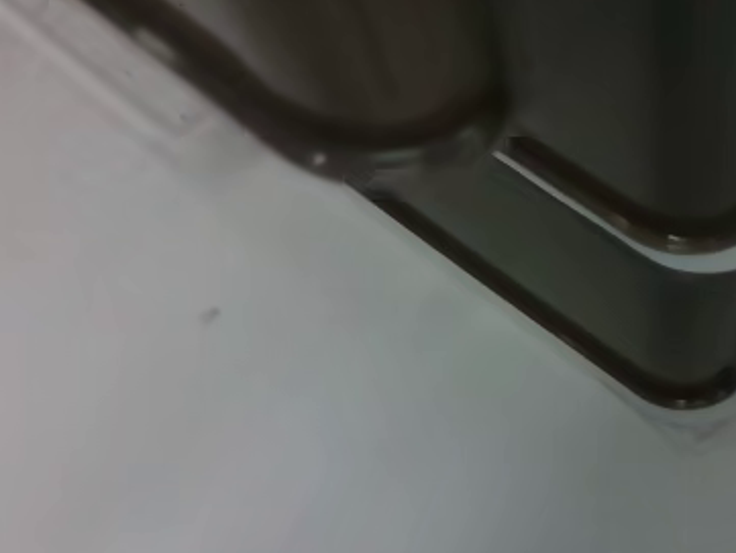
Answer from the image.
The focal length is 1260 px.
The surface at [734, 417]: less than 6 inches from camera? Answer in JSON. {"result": false}
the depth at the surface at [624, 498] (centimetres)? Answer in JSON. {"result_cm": 31.0}
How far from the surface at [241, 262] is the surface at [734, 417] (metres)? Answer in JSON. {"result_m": 0.135}
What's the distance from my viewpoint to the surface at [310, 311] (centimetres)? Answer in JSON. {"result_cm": 33.5}
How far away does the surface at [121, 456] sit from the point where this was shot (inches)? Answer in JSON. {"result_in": 13.1}
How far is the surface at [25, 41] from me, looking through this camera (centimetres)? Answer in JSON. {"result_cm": 37.7}
